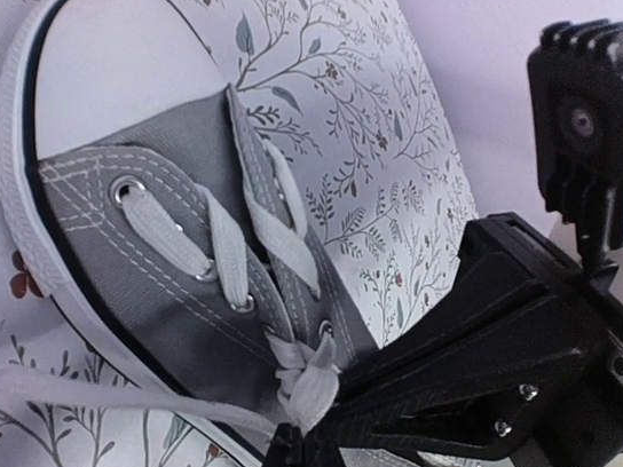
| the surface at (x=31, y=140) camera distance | 7.9 centimetres |
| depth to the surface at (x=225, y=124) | 11.4 centimetres |
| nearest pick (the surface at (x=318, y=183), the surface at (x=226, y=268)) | The surface at (x=226, y=268) |
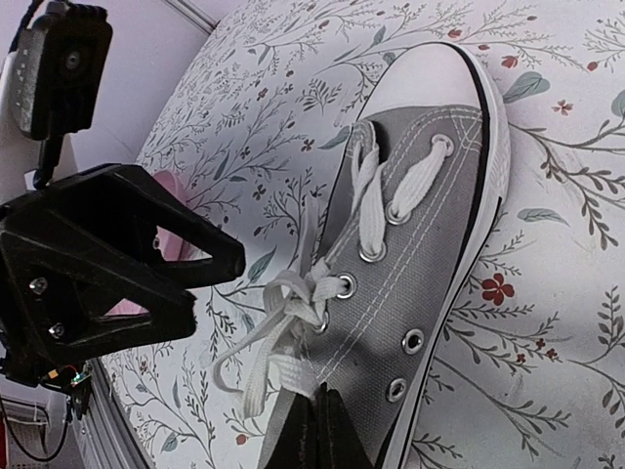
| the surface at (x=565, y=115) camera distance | 12.8 centimetres |
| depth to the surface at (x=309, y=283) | 12.2 centimetres |
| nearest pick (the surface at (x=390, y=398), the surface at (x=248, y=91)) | The surface at (x=390, y=398) |
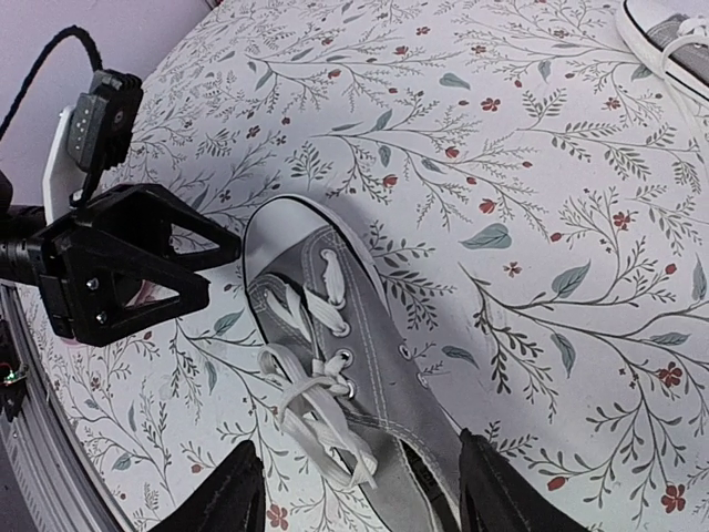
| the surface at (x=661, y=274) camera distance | 18.7 centimetres |
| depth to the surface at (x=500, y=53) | 30.2 centimetres |
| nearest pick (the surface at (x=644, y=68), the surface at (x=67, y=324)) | The surface at (x=67, y=324) |
